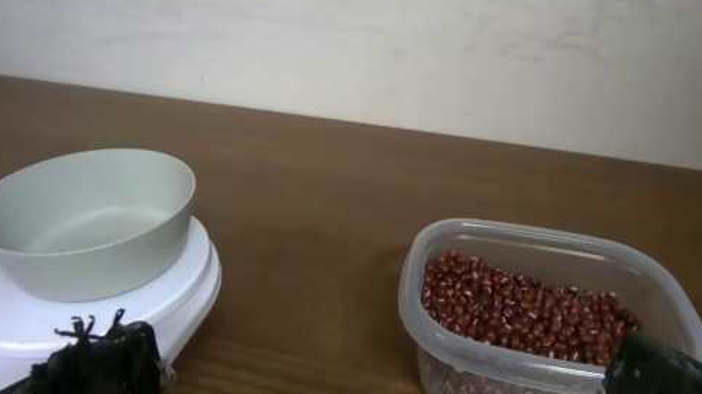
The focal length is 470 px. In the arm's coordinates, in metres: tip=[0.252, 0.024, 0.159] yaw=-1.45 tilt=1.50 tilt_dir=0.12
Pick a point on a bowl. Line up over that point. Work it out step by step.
Bowl: at (78, 222)
Going straight down, the gripper lands: below the image
Offset right in the image: about -0.213 m
Offset up in the image: about 0.204 m
Image right, in the arm's axes = (cos(yaw), sin(yaw)) = (cos(-1.45), sin(-1.45)) = (0.121, -0.993)
Image up, in the arm's axes = (-sin(yaw), cos(yaw)) = (0.993, 0.121)
Move = offset right * image right + offset up * image up = -0.213 * (0.121, -0.993) + 0.204 * (0.993, 0.121) = (0.177, 0.236) m
Target = tip + move = (0.252, 0.024) + (0.177, 0.236) = (0.429, 0.260) m
Distance to move = sqrt(0.177^2 + 0.236^2) = 0.295 m
Lined up before the move (within 0.02 m)? 0.295 >= 0.02, so no
